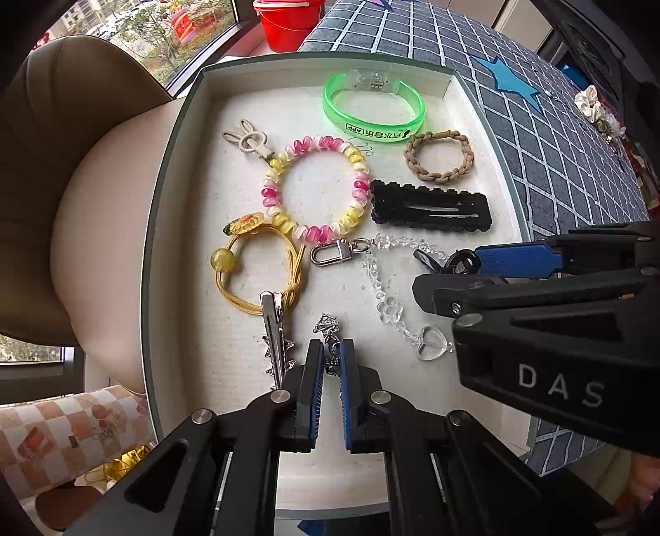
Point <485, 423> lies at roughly 12.8 centimetres from the camera.
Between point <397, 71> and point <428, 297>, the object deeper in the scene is point <397, 71>.
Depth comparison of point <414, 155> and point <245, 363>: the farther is point <414, 155>.
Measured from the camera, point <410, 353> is 13.3 centimetres away.
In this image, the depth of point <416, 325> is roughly 13.5 centimetres.
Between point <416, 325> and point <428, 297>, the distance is 2.8 centimetres.
